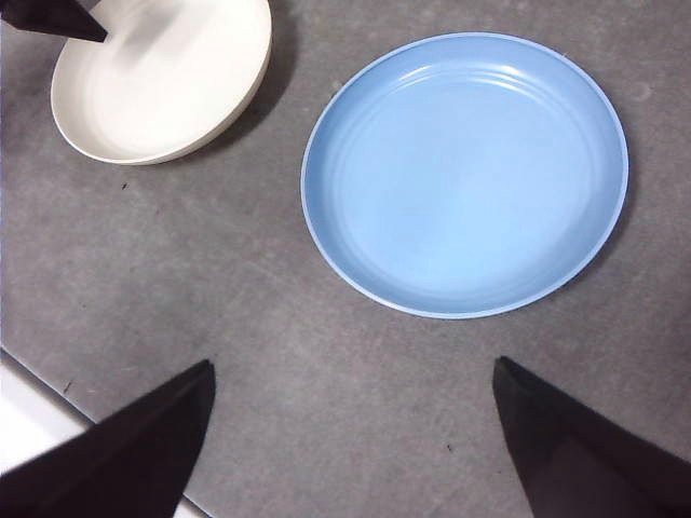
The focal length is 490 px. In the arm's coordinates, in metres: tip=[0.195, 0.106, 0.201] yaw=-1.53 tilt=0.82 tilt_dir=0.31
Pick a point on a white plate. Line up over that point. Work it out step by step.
White plate: pixel (145, 96)
Where the gripper would land: (438, 428)
Offset right in the picture ~ -0.226 m
Offset up in the picture ~ 0.266 m
Picture right, in the arm's axes = (cos(yaw), sin(yaw)) = (cos(-1.53), sin(-1.53)) = (0.041, -0.999)
Picture up, in the arm's axes = (-sin(yaw), cos(yaw)) = (0.999, 0.041)
Move = offset right * picture right + offset up * picture up = -0.226 * (0.041, -0.999) + 0.266 * (0.999, 0.041) = (0.256, 0.237) m
New position = tip + move = (0.195, 0.106) + (0.256, 0.237) = (0.451, 0.343) m
Distance to move = sqrt(0.256**2 + 0.237**2) = 0.349 m
Lined up already (within 0.02 m)? 0.349 >= 0.02, so no
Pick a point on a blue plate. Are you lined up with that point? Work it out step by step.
Blue plate: pixel (466, 164)
Where the gripper would land: (438, 428)
Offset right in the picture ~ 0.031 m
Offset up in the picture ~ 0.167 m
Picture right, in the arm's axes = (cos(yaw), sin(yaw)) = (cos(-1.53), sin(-1.53)) = (0.041, -0.999)
Picture up, in the arm's axes = (-sin(yaw), cos(yaw)) = (0.999, 0.041)
Move = offset right * picture right + offset up * picture up = 0.031 * (0.041, -0.999) + 0.167 * (0.999, 0.041) = (0.168, -0.024) m
New position = tip + move = (0.195, 0.106) + (0.168, -0.024) = (0.363, 0.082) m
Distance to move = sqrt(0.168**2 + (-0.024)**2) = 0.170 m
Lined up (within 0.02 m)? 0.170 >= 0.02, so no
